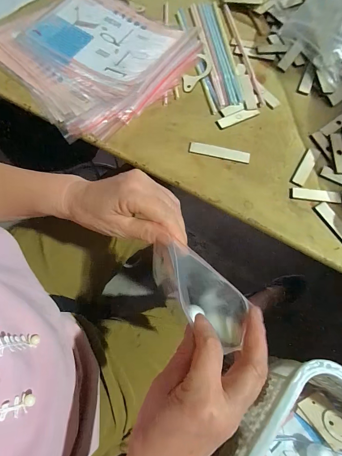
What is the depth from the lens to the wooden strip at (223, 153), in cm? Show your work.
Edges: (189, 146), (250, 158)
True span across the view ≈ 8.3 cm
Span in the image = √((250 - 189)² + (158 - 146)²) = 62 px
Focal length ≈ 260 px
Distance = focal length × true span / span in the image = 260 × 8.3 / 62 = 34.8 cm
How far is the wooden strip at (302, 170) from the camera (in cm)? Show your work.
Edges: (312, 152), (294, 185)
True span across the view ≈ 4.9 cm
Span in the image = √((312 - 294)² + (185 - 152)²) = 38 px
Distance = focal length × true span / span in the image = 260 × 4.9 / 38 = 33.5 cm
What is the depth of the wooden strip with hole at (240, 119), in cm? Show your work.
Edges: (217, 125), (258, 109)
True span across the view ≈ 6.1 cm
Span in the image = √((258 - 217)² + (125 - 109)²) = 44 px
Distance = focal length × true span / span in the image = 260 × 6.1 / 44 = 36.0 cm
